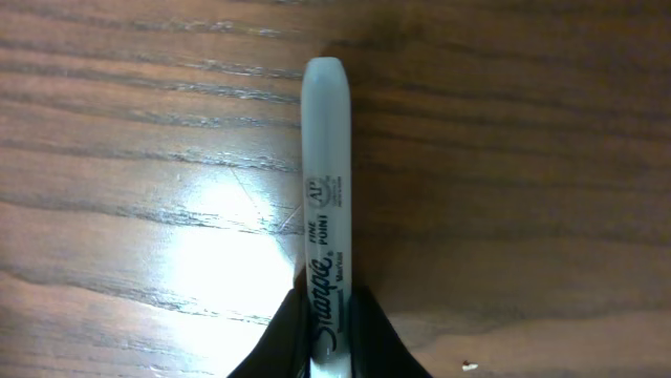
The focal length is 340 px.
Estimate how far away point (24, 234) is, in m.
0.10
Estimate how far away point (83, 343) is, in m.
0.11
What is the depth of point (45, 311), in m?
0.11
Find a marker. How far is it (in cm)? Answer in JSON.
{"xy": [325, 95], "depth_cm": 7.3}
